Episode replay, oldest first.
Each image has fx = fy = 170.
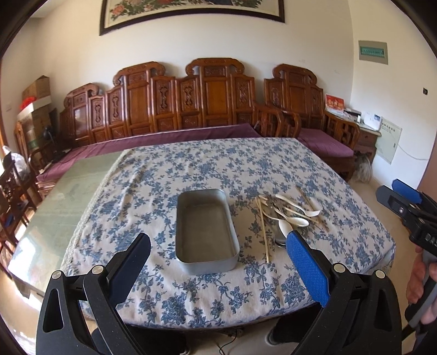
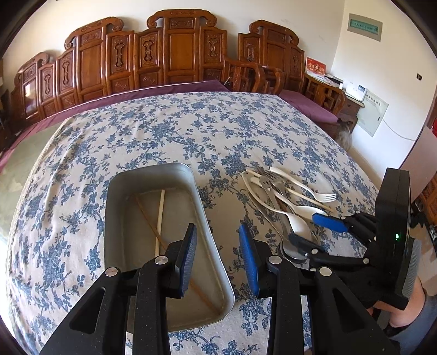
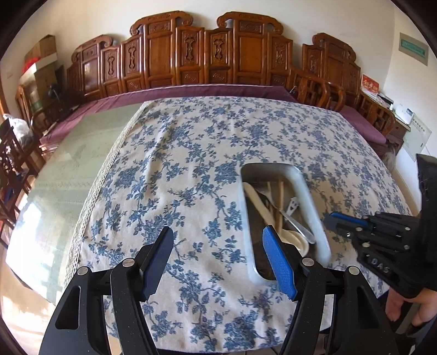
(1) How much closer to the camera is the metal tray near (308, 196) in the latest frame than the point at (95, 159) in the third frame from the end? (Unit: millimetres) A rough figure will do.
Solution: 496 mm
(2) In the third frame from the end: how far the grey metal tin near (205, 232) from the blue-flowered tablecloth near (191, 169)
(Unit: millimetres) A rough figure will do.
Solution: 306 mm
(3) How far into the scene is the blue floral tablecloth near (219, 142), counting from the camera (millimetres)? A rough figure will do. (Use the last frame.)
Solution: 445 mm
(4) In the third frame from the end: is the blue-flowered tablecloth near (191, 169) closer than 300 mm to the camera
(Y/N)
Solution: N
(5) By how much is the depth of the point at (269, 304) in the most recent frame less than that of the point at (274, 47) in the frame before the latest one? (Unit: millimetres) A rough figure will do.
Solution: 934 mm
